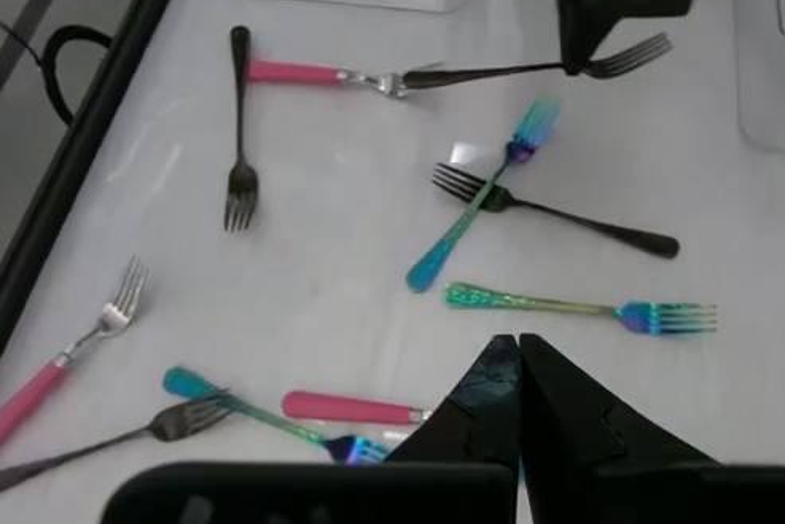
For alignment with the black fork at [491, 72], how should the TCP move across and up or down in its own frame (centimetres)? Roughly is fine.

right: 1 cm, up: 7 cm

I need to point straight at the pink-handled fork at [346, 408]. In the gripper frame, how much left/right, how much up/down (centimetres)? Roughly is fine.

left: 10 cm, down: 17 cm

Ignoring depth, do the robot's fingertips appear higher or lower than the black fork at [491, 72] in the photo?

lower

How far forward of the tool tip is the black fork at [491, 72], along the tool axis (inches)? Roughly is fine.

about 16 in

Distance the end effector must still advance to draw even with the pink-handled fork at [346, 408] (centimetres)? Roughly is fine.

about 23 cm

